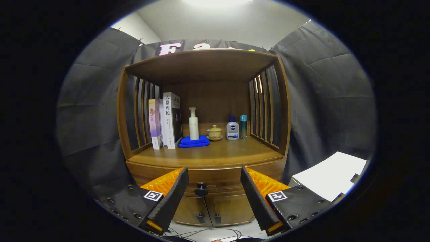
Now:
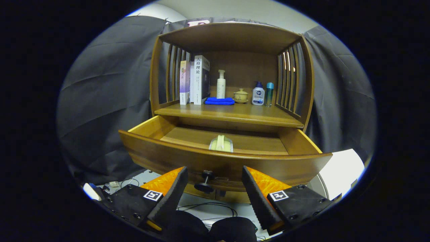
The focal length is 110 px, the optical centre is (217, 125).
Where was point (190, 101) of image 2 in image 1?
[164, 144]
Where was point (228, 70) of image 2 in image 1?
[200, 105]
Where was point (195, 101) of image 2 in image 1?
[169, 144]
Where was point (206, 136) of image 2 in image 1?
hidden
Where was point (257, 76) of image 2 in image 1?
[229, 107]
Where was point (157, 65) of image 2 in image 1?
[124, 106]
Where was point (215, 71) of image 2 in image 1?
[186, 106]
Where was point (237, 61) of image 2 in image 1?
[207, 94]
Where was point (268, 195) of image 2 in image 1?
on the gripper
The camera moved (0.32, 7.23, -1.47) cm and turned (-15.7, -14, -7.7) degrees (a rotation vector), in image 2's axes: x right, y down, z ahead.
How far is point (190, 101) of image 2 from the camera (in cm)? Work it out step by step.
Same point in image 1: (164, 144)
Lens distortion: too large to triangulate
Depth ≈ 51.2 cm
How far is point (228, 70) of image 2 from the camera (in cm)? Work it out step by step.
Same point in image 1: (200, 105)
Lens distortion: too large to triangulate
Depth ≈ 55.9 cm
